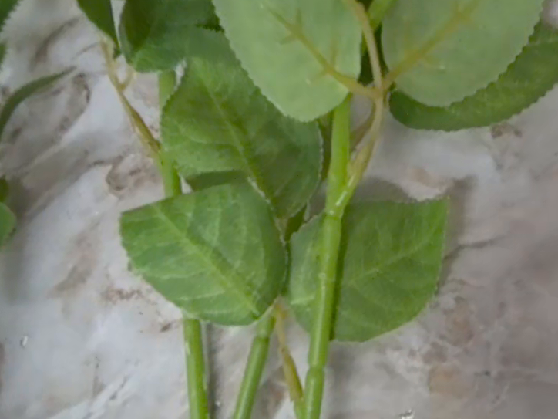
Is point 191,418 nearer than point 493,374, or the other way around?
point 493,374

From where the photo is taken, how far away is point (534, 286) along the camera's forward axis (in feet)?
0.397

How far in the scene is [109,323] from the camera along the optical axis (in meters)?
0.192

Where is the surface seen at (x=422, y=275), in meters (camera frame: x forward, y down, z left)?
(0.126, 0.016, -0.036)

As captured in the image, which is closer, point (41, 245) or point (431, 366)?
point (431, 366)

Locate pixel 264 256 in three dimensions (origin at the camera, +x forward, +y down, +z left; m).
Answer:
(0.139, 0.011, 0.002)

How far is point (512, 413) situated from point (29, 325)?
0.162m

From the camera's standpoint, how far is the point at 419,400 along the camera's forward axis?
0.135 m

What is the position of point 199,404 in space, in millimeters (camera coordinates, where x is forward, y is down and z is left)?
(165, 53, 20)

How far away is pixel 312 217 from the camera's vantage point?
0.479ft

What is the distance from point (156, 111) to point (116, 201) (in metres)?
0.030

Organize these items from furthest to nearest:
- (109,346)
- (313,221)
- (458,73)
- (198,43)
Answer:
(109,346), (198,43), (313,221), (458,73)

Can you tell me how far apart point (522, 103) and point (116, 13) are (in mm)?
138

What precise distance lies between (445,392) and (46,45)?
0.578 feet

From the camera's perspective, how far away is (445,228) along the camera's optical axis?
0.135m

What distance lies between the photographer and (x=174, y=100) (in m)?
0.161

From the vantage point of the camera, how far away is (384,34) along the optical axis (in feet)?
0.411

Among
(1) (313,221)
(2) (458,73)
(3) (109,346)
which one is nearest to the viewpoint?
(2) (458,73)

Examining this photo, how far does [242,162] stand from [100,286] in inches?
2.90

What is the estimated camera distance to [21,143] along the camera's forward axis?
0.718 feet

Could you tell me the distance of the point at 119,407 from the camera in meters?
0.186
